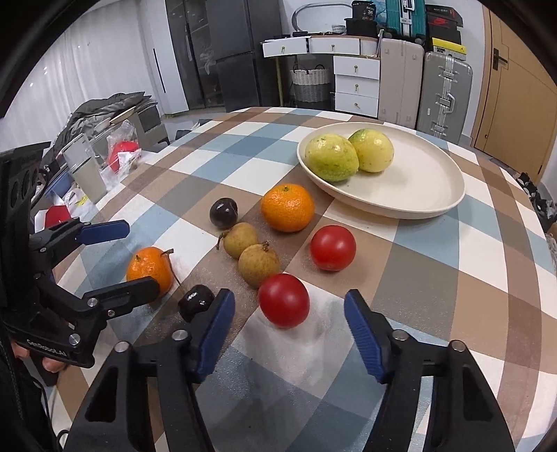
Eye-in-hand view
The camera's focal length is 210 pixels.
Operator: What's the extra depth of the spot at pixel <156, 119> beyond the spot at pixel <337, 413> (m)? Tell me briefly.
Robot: 1.21 m.
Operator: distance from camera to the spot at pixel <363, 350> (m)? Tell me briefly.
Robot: It's about 0.08 m away.
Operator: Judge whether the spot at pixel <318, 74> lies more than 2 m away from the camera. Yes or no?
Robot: no
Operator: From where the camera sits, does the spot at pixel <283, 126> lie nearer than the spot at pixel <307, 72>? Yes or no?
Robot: yes
